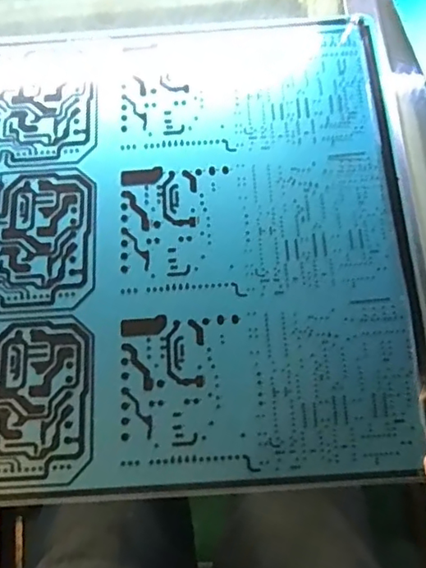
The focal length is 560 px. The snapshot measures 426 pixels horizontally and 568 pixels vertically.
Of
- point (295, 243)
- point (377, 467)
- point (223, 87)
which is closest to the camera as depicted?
point (377, 467)

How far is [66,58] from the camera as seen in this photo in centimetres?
51.4

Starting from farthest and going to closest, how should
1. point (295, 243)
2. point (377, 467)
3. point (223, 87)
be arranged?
point (223, 87)
point (295, 243)
point (377, 467)

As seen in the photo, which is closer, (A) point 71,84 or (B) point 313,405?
(B) point 313,405

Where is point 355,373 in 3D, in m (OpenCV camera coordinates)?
(0.103, 0.065, 0.408)

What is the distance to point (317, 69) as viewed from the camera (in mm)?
494

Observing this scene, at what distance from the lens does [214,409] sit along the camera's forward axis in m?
0.41

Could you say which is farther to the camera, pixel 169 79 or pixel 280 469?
pixel 169 79

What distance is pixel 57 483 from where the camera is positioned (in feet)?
1.31

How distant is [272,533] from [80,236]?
30.5 centimetres

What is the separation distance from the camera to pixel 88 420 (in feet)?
1.35

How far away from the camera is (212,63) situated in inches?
19.80

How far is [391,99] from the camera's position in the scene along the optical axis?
0.48 meters

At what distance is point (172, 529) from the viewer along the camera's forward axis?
0.57 metres

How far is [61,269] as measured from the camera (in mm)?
450

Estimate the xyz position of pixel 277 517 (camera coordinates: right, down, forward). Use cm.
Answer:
(5.7, 20.7, 49.9)

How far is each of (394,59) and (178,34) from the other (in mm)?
195

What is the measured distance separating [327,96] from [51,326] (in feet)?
0.98

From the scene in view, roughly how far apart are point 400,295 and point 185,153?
210 mm

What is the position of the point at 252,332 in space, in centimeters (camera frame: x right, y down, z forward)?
(3.0, 3.6, 42.7)

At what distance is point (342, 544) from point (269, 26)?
18.18 inches

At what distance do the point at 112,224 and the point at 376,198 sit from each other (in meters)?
0.21
